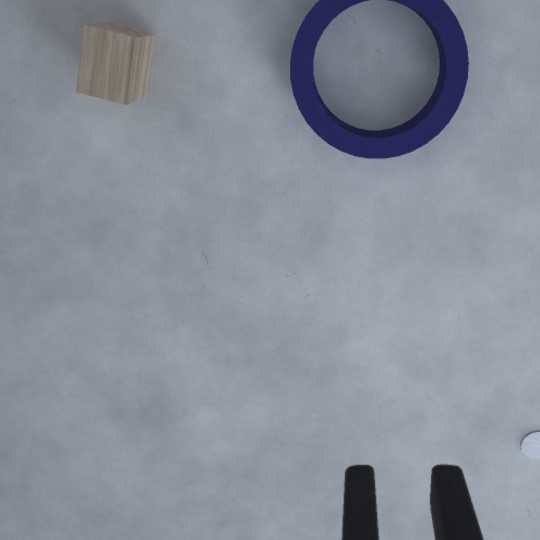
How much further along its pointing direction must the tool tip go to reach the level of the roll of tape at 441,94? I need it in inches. The roll of tape at 441,94 is 10.9 inches ahead.
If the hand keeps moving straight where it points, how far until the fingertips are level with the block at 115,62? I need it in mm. Roughly 259 millimetres.
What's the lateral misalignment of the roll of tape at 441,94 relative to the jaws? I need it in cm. Maybe 4.6 centimetres to the right.
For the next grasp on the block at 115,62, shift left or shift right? That's left.
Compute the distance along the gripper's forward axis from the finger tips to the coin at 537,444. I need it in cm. That'd be 28.7 centimetres.
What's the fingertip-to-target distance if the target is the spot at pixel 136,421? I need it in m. 0.398 metres in a straight line.
